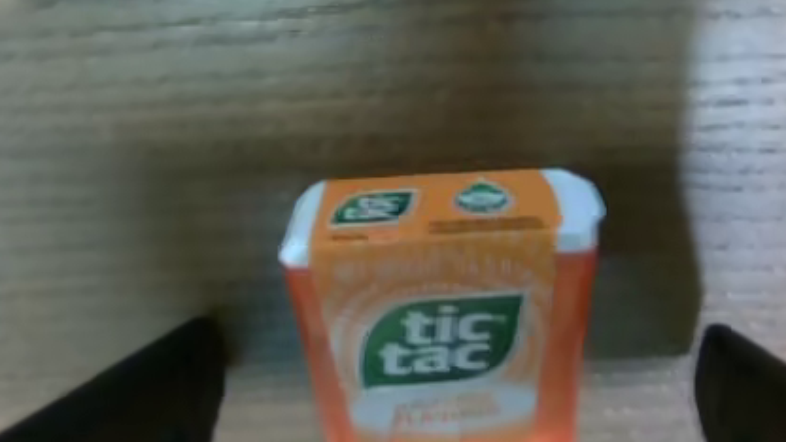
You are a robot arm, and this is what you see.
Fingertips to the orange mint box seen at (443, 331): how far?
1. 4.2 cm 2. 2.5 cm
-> 2.
